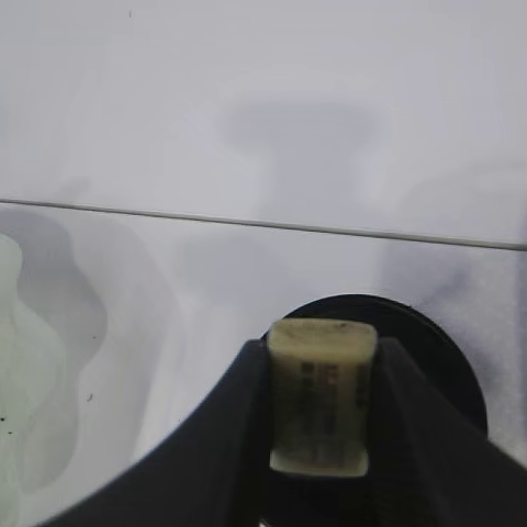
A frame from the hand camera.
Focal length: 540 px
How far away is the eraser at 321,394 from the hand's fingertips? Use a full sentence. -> The eraser at 321,394 sits 1.4 centimetres from the gripper's fingertips.
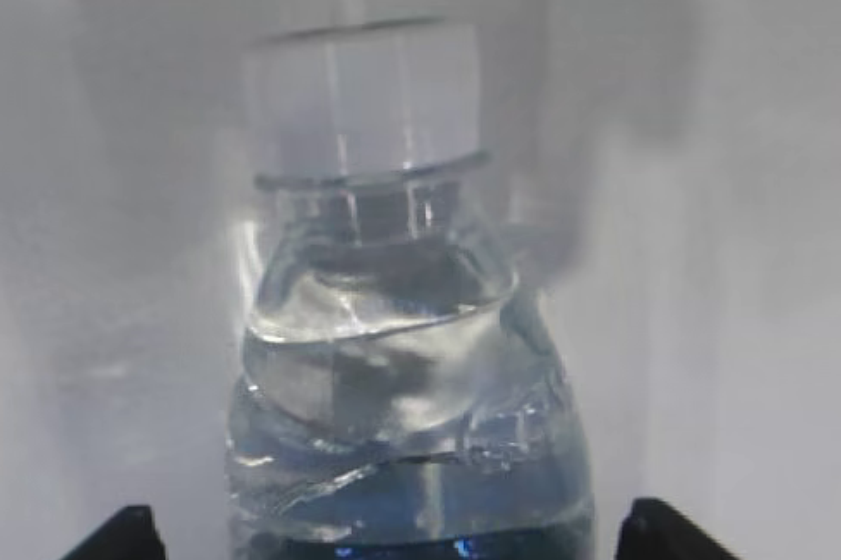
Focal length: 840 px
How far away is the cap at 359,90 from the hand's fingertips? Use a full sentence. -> The cap at 359,90 sits 7.2 centimetres from the gripper's fingertips.
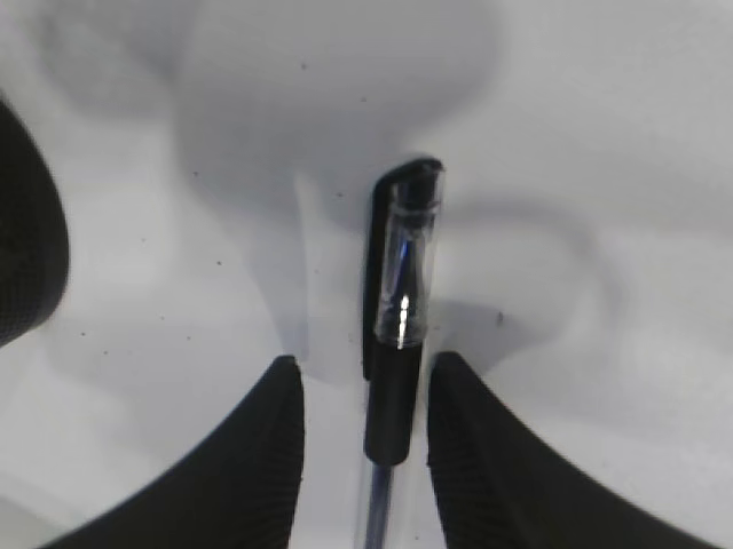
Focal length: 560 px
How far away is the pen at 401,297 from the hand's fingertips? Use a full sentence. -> The pen at 401,297 sits 2.6 centimetres from the gripper's fingertips.
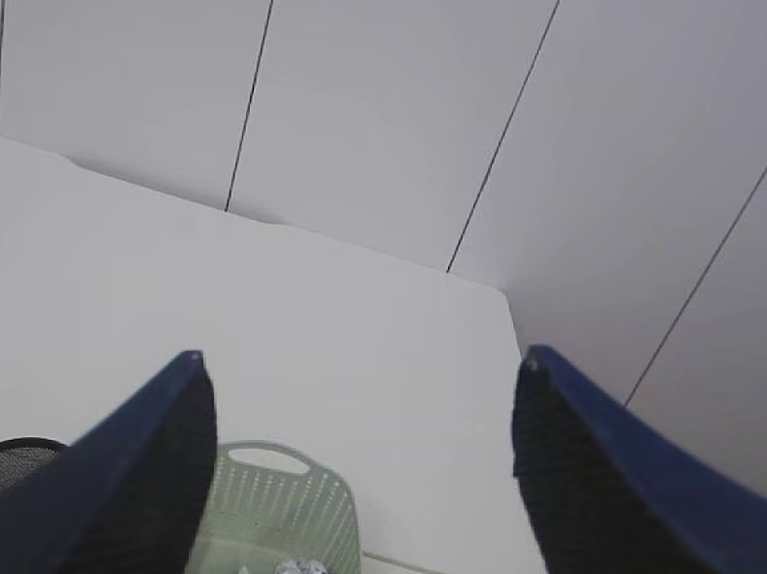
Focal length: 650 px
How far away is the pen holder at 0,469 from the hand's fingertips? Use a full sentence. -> The pen holder at 0,469 sits 44.9 centimetres from the gripper's fingertips.
